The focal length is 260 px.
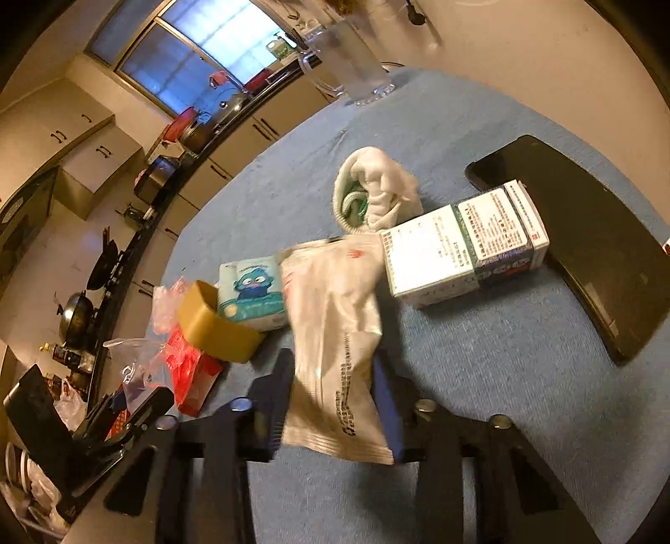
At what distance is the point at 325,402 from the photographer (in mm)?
104

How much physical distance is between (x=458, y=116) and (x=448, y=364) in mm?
244

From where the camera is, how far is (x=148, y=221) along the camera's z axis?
1345 mm

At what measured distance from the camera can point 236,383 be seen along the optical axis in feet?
0.654

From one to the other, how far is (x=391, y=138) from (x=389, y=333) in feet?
0.718

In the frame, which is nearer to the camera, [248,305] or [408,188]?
[408,188]

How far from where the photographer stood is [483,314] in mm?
114

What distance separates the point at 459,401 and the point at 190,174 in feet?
5.653

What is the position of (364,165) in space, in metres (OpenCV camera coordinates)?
(0.022, -0.077, 0.146)

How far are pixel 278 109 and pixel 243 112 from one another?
0.639 feet

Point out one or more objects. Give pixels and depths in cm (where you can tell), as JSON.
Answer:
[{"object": "white carton", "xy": [465, 247], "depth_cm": 9.9}, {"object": "tissue pack", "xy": [251, 293], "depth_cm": 18.6}, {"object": "white wrapper", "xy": [335, 335], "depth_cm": 11.7}, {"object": "black phone", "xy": [586, 234]}, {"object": "balled white sock", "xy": [377, 197], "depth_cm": 15.1}]

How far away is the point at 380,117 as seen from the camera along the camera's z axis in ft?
0.927

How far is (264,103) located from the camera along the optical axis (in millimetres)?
1078

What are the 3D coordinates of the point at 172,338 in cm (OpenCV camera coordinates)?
(-16.0, 5.1, 22.3)

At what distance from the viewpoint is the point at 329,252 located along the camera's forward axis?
14.2cm

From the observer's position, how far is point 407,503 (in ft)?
0.282

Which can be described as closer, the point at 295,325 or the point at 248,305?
the point at 295,325
